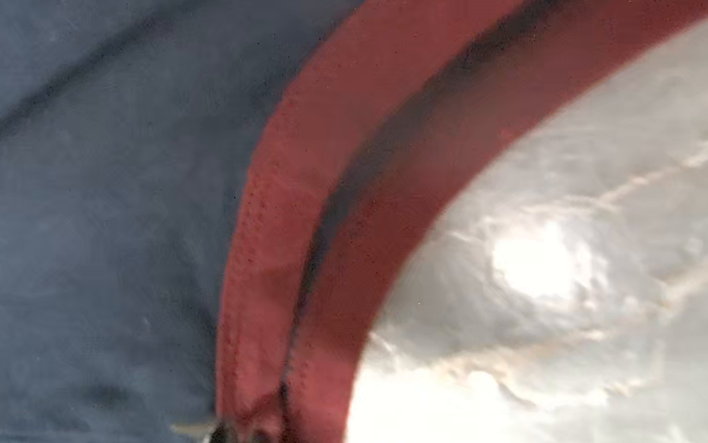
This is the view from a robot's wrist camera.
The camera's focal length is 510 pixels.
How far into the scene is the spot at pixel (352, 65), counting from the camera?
Approx. 9.7 centimeters
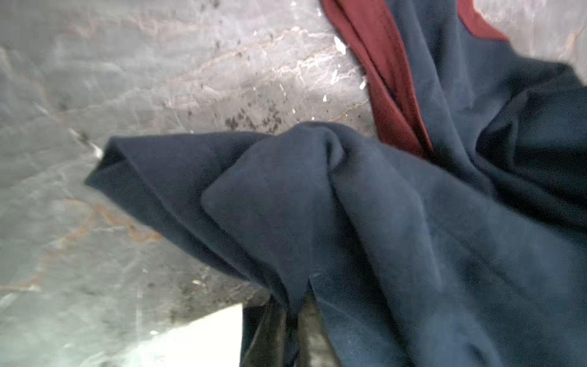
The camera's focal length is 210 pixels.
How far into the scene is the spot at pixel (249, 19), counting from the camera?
Approx. 10.4 centimeters
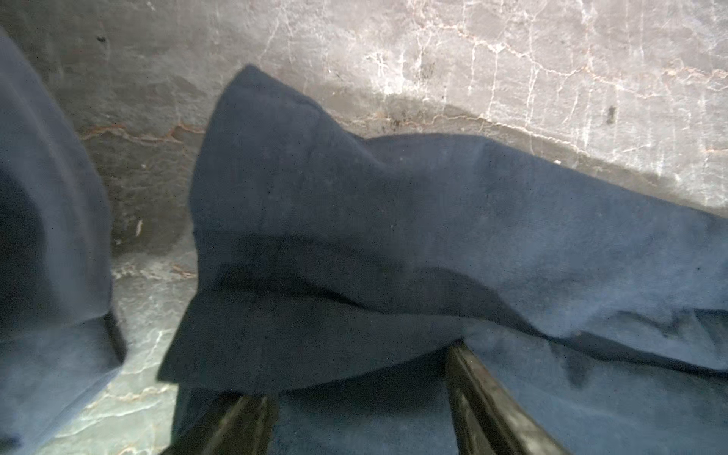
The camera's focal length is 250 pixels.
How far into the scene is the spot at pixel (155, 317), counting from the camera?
Approx. 9.4 centimeters
